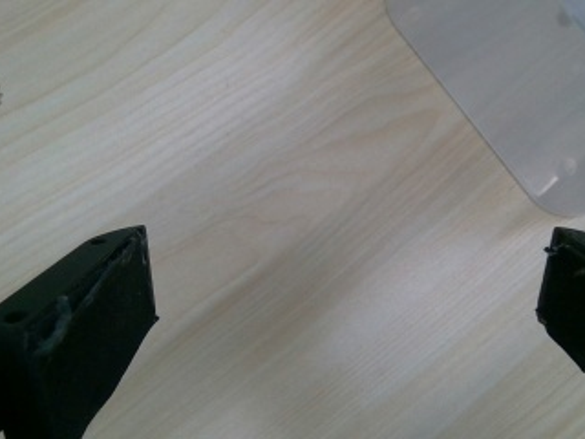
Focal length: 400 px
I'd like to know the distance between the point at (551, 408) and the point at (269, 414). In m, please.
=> It comes to 0.145 metres.
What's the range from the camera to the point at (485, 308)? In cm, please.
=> The point at (485, 308) sits about 20.5 centimetres away.
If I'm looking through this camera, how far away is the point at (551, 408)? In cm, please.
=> Its depth is about 19.9 centimetres.
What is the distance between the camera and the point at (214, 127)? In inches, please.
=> Around 8.4 inches.
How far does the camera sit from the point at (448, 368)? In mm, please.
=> 200 millimetres from the camera.
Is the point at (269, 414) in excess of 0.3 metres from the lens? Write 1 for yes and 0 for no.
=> 0
